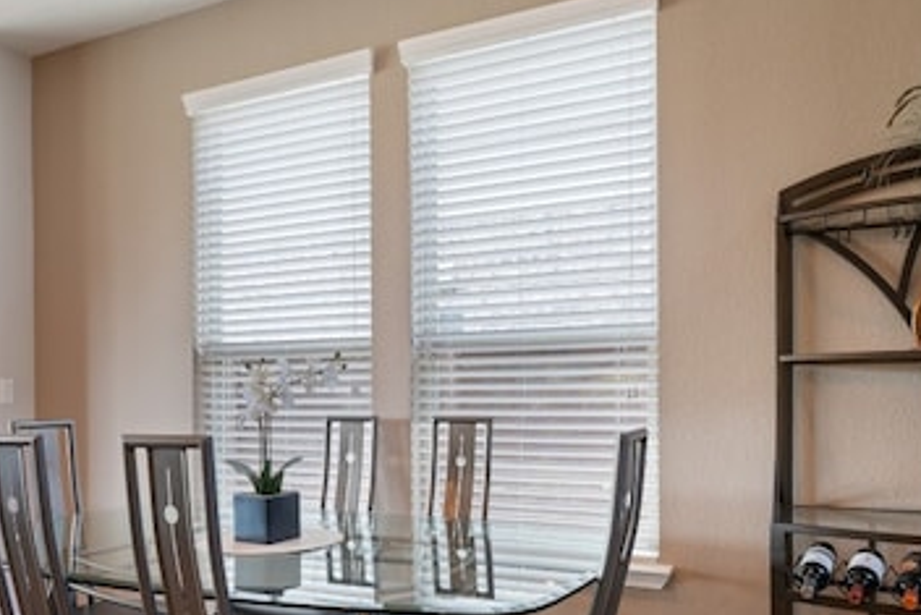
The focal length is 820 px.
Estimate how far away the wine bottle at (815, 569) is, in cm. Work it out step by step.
Opposite edges: (815, 541), (815, 597)
Physical size ≈ 14.4 cm
Apparent size = 597 − 541 = 56 px
Depth = focal length × physical size ÷ apparent size = 820 × 14.4 ÷ 56 = 210.9 cm
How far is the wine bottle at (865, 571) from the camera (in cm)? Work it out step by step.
Opposite edges: (864, 546), (864, 602)
Physical size ≈ 13.8 cm
Apparent size = 602 − 546 = 56 px
Depth = focal length × physical size ÷ apparent size = 820 × 13.8 ÷ 56 = 202.1 cm
